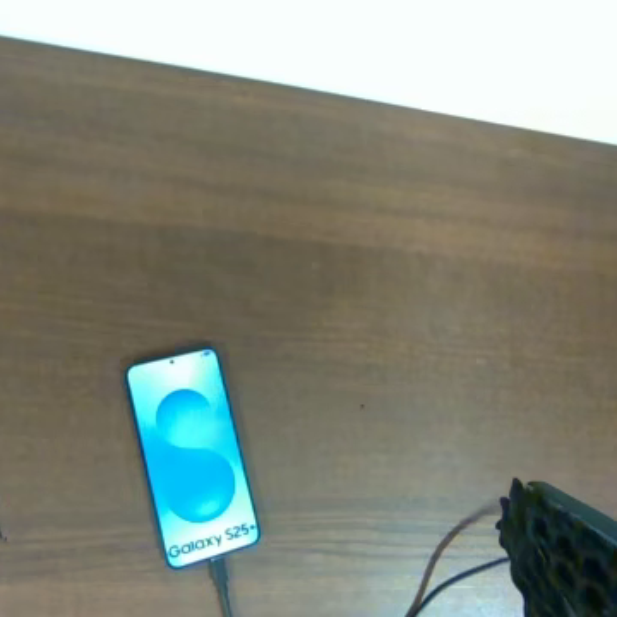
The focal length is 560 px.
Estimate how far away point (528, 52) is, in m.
0.47
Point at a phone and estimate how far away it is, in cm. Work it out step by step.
Pixel: (197, 480)
Edges: (170, 357), (215, 556)
Apparent span = √((215 - 170)² + (556 - 357)²) = 204 px
Real span ≈ 15.8 cm
Depth = focal length × real span / apparent span = 560 × 15.8 / 204 = 43.4 cm
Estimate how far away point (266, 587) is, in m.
0.44
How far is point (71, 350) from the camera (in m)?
0.44
